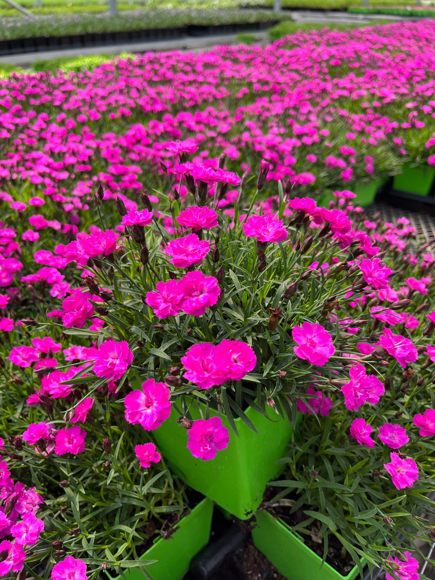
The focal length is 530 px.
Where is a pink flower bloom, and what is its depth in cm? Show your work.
Location: (148, 404)
Edges: (133, 424), (164, 383)
Apparent span = √((164 - 133)² + (424 - 383)²) = 51 px
Physical span ≈ 3.6 cm
Depth = focal length × physical span / apparent span = 530 × 3.6 / 51 = 37.4 cm
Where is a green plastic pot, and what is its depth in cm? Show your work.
Location: (230, 462)
Edges: (163, 456), (283, 465)
Apparent span = √((283 - 163)² + (465 - 456)²) = 120 px
Physical span ≈ 10.0 cm
Depth = focal length × physical span / apparent span = 530 × 10.0 / 120 = 44.2 cm
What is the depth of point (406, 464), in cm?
41.8
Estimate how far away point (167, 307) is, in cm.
36.7
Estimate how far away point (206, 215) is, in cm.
39.2
